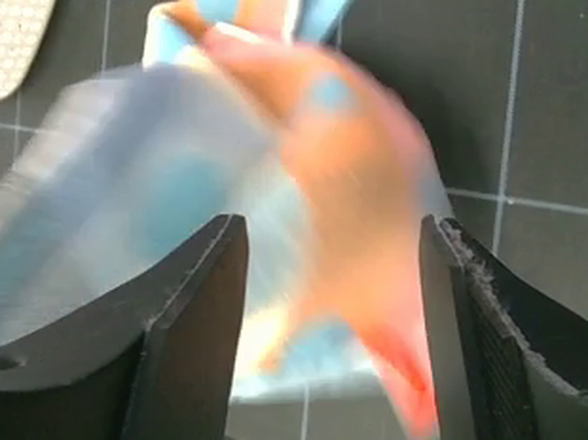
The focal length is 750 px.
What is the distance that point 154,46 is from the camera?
1.616ft

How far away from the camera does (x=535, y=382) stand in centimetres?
7.1

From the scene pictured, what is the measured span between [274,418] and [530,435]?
417 mm

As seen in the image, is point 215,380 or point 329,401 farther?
point 329,401

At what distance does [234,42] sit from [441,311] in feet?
1.110

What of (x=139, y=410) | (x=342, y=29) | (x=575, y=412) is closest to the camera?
(x=575, y=412)

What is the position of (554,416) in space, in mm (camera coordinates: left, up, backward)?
(-22, -17, -63)

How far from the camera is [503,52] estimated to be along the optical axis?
36.5cm

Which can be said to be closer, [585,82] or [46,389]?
[46,389]

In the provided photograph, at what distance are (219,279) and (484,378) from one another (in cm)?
4.6

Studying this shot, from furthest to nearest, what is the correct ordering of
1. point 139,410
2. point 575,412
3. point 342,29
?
point 342,29
point 139,410
point 575,412

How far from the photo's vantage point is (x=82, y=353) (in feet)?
0.264

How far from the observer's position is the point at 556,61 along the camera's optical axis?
349mm

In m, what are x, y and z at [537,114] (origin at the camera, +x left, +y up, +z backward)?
(-0.121, 0.052, -0.358)

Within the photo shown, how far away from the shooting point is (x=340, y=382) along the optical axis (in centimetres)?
44.1

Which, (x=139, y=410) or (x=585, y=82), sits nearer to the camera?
(x=139, y=410)

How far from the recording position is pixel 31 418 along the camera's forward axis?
54 millimetres

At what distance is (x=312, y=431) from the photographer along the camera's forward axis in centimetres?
45.7

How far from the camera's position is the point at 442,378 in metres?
0.134

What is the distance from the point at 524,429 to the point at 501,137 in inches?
12.35

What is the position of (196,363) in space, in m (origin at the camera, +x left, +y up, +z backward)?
(0.013, -0.020, -0.107)

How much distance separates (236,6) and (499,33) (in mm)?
174

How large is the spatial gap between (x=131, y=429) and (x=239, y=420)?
1.403 ft
